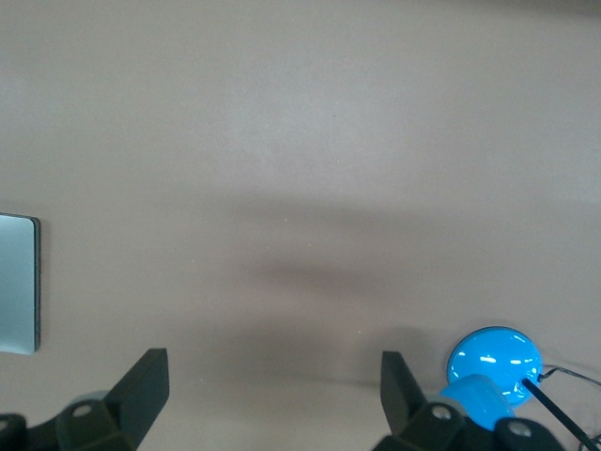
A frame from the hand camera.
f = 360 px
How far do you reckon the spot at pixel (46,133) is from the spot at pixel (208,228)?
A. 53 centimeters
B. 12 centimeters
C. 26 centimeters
C
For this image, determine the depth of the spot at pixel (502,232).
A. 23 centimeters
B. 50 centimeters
B
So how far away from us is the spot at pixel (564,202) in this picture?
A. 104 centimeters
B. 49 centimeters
B
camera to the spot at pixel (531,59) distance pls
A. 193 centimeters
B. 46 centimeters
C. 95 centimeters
B
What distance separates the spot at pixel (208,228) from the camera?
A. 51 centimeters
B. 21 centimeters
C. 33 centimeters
A
